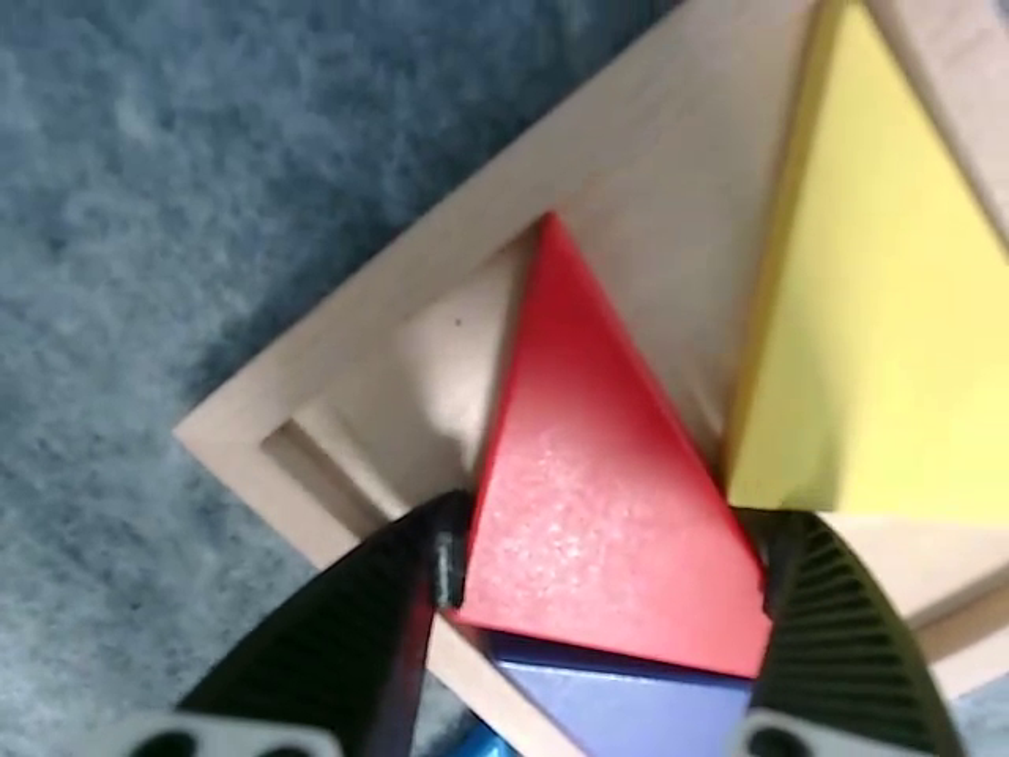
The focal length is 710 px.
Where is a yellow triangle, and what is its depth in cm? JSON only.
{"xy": [871, 409], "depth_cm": 10.6}
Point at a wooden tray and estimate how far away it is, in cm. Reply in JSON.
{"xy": [358, 413], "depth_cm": 11.2}
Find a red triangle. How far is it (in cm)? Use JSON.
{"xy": [607, 548], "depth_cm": 11.2}
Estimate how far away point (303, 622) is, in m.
0.09
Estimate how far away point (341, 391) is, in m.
0.11
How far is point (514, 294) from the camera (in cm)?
10.4
